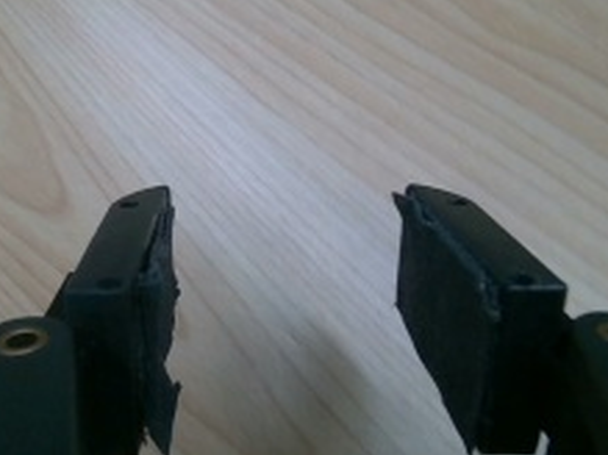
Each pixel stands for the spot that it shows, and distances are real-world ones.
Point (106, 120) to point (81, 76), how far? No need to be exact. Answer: approx. 16 mm
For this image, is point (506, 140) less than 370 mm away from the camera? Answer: yes
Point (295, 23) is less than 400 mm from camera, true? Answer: yes
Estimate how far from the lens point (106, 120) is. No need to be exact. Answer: approx. 147 mm
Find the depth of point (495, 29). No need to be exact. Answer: approx. 179 mm
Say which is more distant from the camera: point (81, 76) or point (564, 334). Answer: point (81, 76)
